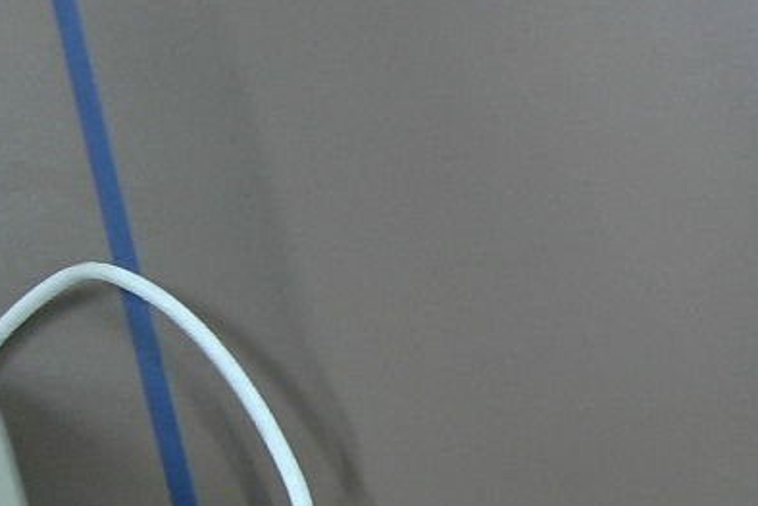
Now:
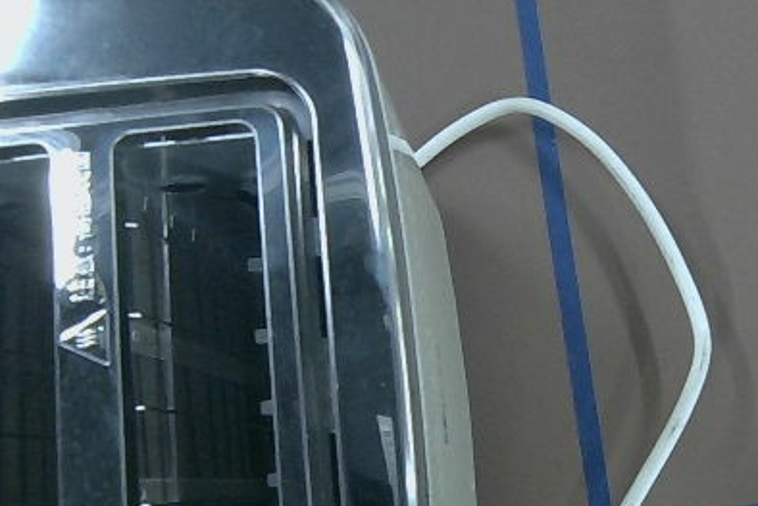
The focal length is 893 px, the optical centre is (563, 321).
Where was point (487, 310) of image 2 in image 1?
[87, 504]
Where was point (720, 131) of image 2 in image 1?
[330, 262]
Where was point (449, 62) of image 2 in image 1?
[17, 227]
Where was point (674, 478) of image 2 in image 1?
out of view
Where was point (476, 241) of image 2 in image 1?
[66, 427]
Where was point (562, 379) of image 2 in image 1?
out of view
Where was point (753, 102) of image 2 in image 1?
[363, 225]
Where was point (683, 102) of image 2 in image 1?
[286, 236]
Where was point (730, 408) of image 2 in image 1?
out of view
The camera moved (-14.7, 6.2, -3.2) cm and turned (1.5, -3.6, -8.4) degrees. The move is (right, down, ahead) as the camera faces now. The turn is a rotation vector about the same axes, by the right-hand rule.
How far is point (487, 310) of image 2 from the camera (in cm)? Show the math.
In image 1: (87, 504)
Lens distortion: small
Without the rotation = (87, 504) rotated by (-1.5, 3.6, 8.4) degrees = (132, 457)
Parallax in x = 132 - 487 = -355 px
Pixels from centre = 132 - 563 = -431 px
Depth = (focal length * move right - pixels from centre * move ahead) / parallax = (893 * (-14.7) - (-431) * (-3.2)) / (-355) = (-13127.1 - 1379.2) / (-355) = -14506.3 / (-355) = 40.9 cm
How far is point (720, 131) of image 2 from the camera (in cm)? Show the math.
In image 1: (330, 262)
Lens distortion: small
Without the rotation = (330, 262) rotated by (-1.5, 3.6, 8.4) degrees = (398, 257)
Parallax in x = 398 - 720 = -322 px
Pixels from centre = 398 - 563 = -165 px
Depth = (focal length * move right - pixels from centre * move ahead) / parallax = (893 * (-14.7) - (-165) * (-3.2)) / (-322) = (-13127.1 - 528) / (-322) = -13655.1 / (-322) = 42.4 cm
